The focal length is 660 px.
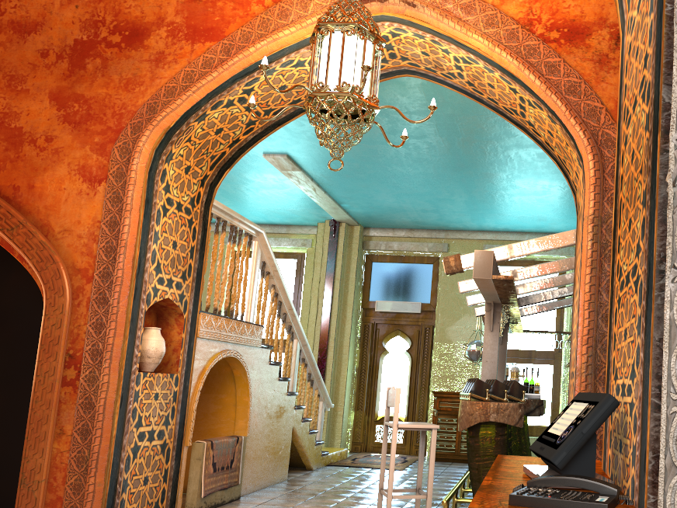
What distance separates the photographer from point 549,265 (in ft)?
23.9

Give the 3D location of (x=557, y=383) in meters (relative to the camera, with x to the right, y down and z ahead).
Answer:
(4.14, 2.44, 11.92)

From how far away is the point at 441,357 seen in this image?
12.6 metres

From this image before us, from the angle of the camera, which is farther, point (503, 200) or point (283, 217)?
point (283, 217)

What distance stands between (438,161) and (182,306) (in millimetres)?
4222

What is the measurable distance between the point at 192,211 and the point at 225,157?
62cm

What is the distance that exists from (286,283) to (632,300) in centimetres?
1208

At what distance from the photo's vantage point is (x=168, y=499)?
249 inches

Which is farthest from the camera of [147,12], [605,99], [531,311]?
[531,311]

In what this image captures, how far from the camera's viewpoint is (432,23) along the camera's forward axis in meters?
5.49

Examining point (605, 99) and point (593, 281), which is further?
point (605, 99)

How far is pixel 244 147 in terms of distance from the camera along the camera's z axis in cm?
695

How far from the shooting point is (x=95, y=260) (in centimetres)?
590

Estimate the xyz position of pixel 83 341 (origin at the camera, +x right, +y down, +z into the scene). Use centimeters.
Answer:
(-196, 71, 578)

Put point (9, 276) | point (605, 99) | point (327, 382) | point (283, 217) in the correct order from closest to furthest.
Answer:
1. point (605, 99)
2. point (9, 276)
3. point (327, 382)
4. point (283, 217)

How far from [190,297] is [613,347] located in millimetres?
4859

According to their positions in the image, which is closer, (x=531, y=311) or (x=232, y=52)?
(x=232, y=52)

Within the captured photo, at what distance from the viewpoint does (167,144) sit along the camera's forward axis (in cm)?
613

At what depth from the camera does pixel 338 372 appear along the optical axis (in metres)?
12.8

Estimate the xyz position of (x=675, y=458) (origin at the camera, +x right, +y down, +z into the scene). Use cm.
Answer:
(82, 49, 145)

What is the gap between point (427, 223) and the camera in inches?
499

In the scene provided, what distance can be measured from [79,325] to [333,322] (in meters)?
7.26

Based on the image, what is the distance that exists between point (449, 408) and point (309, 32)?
7.90 meters
